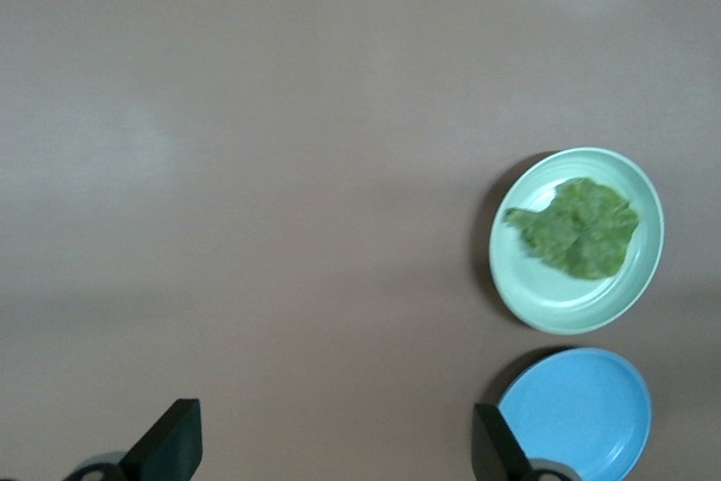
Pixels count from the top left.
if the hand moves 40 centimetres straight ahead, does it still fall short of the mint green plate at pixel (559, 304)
no
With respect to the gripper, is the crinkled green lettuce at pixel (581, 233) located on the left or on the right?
right
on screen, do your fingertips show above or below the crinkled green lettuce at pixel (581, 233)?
below
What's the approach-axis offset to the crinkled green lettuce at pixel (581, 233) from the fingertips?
13.1 inches
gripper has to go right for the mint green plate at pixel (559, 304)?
yes
